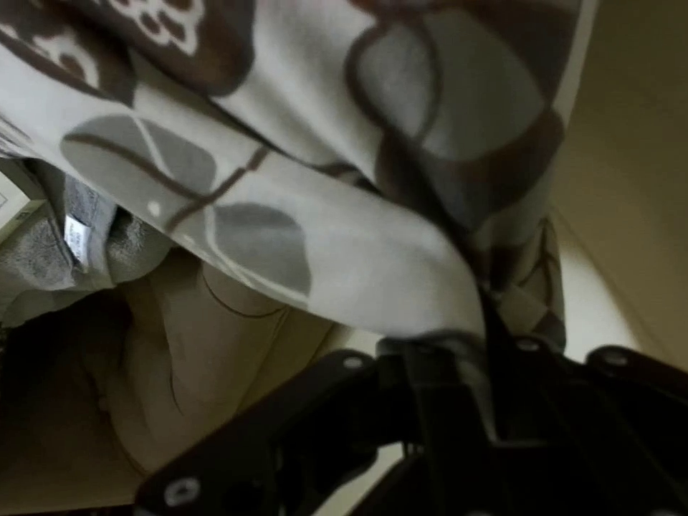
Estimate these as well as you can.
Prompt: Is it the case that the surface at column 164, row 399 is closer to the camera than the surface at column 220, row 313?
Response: No.

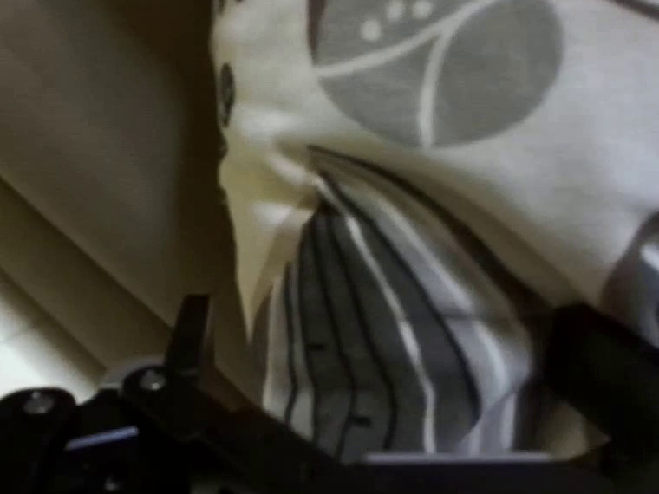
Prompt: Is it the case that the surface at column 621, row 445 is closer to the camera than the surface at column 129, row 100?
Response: Yes.

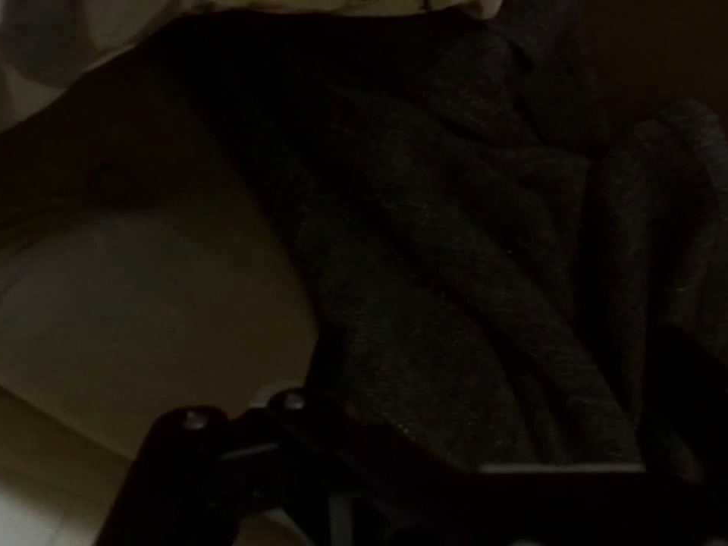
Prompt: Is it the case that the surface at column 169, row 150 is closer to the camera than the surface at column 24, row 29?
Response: No.

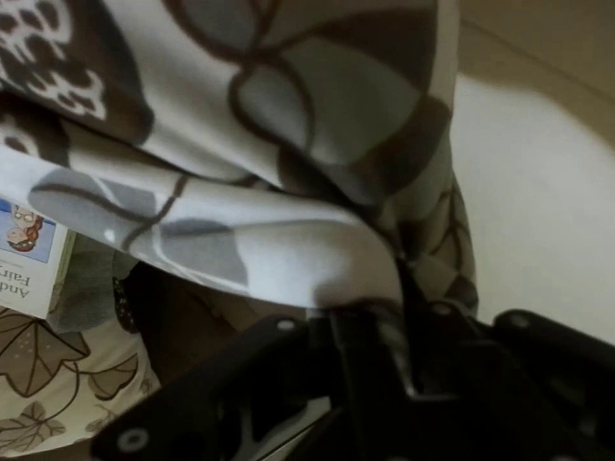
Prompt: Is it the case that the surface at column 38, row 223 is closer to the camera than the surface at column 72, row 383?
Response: Yes.

